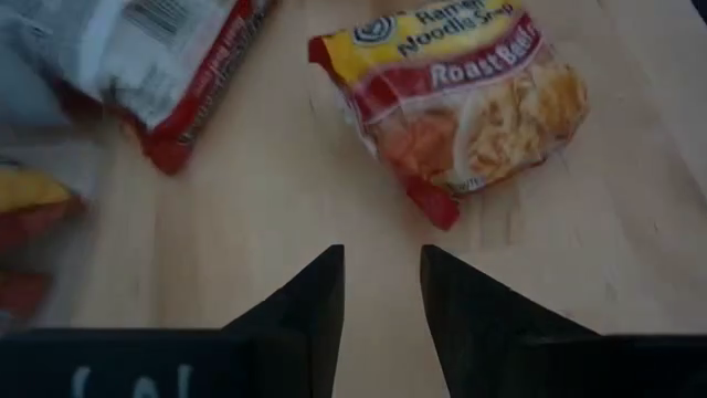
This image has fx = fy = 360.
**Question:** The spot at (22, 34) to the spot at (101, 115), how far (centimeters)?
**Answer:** They're about 5.1 cm apart.

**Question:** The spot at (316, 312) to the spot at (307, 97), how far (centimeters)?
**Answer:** They're about 16.4 cm apart.

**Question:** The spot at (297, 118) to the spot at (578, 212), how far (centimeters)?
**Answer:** They're about 15.9 cm apart.

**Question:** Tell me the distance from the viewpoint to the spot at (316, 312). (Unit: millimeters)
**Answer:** Around 65 mm.

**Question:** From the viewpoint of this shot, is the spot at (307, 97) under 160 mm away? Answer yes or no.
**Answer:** No.

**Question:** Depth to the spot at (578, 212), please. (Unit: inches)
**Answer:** About 7.3 in.

